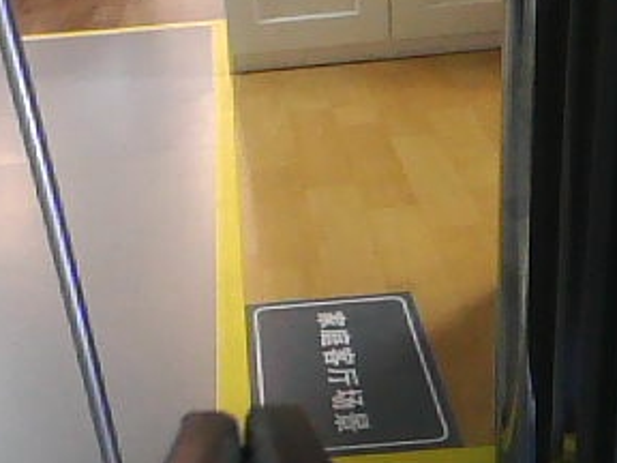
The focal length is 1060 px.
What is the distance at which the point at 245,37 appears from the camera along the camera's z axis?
10.319ft

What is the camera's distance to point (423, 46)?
10.587ft

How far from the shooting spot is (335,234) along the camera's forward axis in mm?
2220

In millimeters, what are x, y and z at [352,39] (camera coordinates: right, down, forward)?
(130, -576, 3184)

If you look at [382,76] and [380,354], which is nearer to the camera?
[380,354]

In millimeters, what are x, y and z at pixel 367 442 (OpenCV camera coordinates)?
(87, 317, 1607)

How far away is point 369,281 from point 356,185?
0.434m

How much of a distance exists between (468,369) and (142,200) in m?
0.956

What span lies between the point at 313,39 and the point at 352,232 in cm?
111.9

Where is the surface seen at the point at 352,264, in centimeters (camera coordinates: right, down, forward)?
(8.6, 6.6, 210.0)

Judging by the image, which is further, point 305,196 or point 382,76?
point 382,76

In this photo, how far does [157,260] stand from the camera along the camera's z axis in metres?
2.146

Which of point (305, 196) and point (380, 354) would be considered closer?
point (380, 354)

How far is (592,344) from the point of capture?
1.721 ft

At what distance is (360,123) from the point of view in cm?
275.5

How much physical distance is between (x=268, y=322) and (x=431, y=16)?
1.563m

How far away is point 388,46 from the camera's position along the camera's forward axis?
3216 mm

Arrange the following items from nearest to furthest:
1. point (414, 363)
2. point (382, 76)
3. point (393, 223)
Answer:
point (414, 363) < point (393, 223) < point (382, 76)

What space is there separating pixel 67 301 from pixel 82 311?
0.022 m

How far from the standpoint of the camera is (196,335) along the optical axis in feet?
6.215

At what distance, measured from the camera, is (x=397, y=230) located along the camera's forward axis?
2209 mm

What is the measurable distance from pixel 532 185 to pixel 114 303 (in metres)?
1.123

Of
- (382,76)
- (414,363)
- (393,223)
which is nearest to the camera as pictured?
(414,363)
